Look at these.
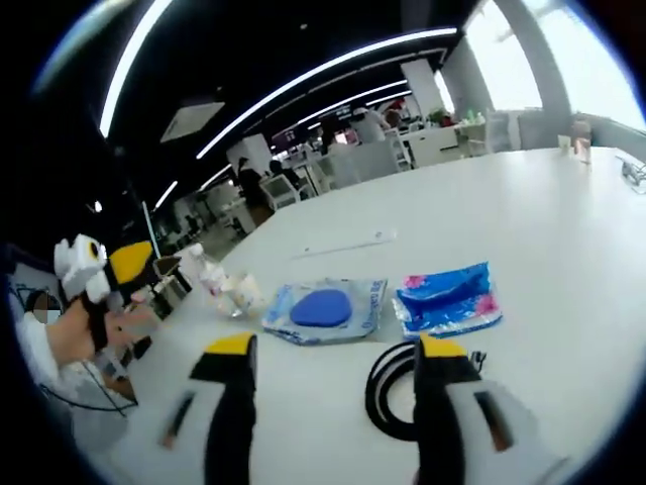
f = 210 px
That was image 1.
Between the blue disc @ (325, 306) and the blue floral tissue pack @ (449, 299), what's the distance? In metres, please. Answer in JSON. {"result_m": 0.19}
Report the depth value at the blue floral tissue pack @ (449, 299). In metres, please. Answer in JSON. {"result_m": 0.23}
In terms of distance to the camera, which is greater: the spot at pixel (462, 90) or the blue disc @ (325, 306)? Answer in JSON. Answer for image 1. {"result": "spot at pixel (462, 90)"}
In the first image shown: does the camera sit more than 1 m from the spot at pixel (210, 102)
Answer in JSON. {"result": true}
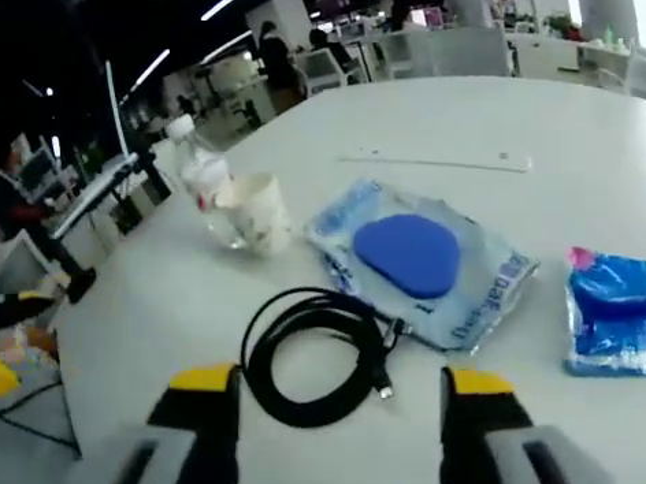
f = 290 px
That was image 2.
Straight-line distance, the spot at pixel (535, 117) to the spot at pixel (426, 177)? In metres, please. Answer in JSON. {"result_m": 0.30}
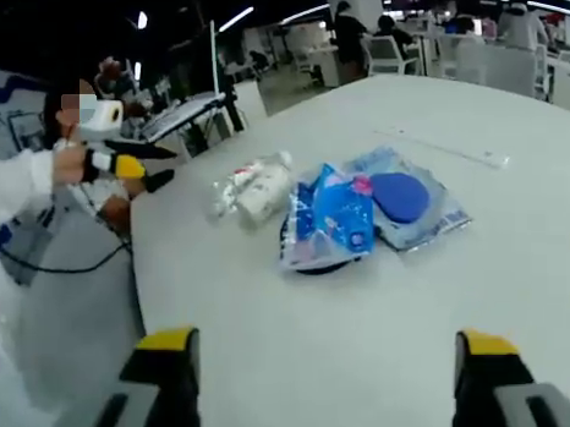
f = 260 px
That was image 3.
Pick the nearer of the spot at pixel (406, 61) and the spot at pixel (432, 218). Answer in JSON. {"result": "spot at pixel (432, 218)"}
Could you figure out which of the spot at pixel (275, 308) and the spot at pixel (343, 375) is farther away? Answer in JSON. {"result": "spot at pixel (275, 308)"}
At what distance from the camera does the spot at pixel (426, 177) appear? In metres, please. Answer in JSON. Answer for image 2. {"result_m": 0.34}
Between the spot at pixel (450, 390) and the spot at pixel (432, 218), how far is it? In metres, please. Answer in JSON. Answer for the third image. {"result_m": 0.20}
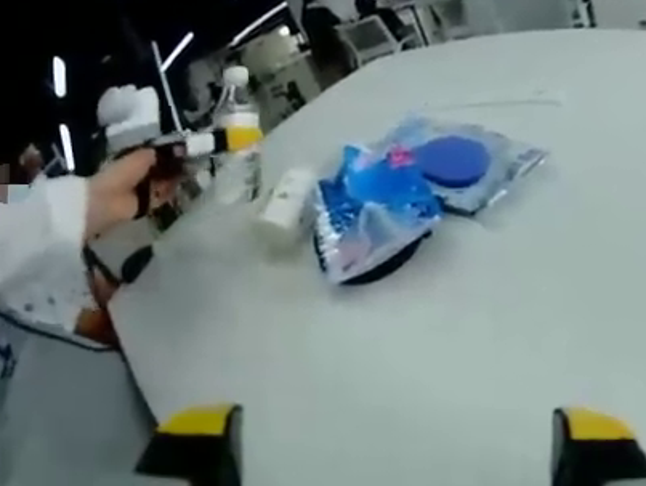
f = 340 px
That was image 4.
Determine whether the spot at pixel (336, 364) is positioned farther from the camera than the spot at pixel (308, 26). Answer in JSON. {"result": false}
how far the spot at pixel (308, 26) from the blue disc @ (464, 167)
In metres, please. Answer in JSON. {"result_m": 3.66}
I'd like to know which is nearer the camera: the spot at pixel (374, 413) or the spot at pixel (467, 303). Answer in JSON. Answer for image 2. {"result": "spot at pixel (374, 413)"}
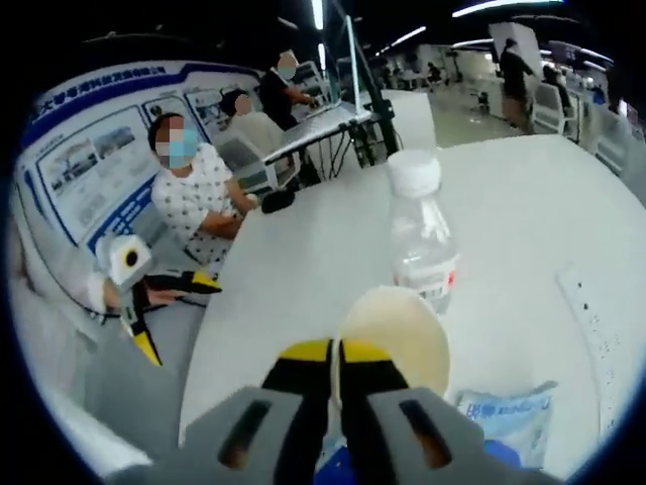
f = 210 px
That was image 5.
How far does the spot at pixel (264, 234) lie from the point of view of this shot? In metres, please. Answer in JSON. {"result_m": 0.46}
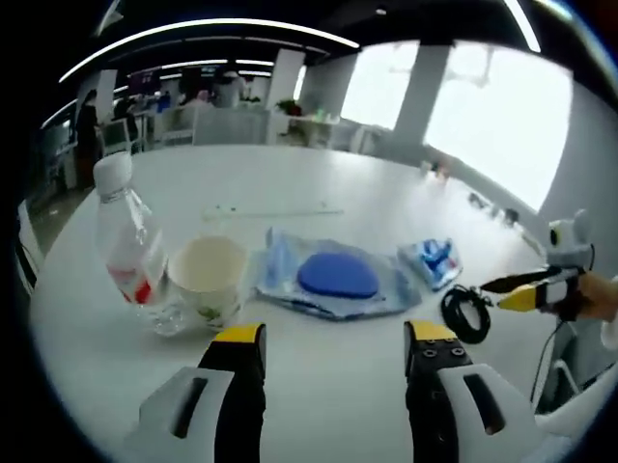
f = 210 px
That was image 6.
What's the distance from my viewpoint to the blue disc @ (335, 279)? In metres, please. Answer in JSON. {"result_m": 0.26}
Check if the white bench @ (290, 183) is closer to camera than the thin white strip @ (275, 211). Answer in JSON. {"result": false}
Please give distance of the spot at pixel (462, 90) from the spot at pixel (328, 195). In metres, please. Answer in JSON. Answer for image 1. {"result_m": 4.80}
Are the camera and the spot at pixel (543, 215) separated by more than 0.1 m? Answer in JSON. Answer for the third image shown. {"result": true}
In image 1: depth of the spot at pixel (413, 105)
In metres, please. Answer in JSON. {"result_m": 4.18}
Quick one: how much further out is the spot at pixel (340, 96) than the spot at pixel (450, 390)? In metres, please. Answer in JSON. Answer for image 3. {"result_m": 0.71}
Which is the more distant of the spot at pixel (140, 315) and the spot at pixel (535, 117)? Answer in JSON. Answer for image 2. {"result": "spot at pixel (535, 117)"}
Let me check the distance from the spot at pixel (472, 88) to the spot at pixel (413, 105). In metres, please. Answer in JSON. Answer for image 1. {"result_m": 1.73}
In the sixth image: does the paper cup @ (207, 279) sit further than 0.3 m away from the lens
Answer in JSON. {"result": false}
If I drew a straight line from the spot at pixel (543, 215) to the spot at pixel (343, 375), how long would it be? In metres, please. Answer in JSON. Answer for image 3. {"result_m": 0.33}
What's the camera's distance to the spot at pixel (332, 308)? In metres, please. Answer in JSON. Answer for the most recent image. {"result_m": 0.23}
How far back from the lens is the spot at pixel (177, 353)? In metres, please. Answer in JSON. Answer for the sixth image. {"result_m": 0.14}
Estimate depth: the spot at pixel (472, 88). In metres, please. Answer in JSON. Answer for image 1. {"result_m": 2.68}
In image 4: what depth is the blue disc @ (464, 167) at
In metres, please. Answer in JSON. {"result_m": 0.31}
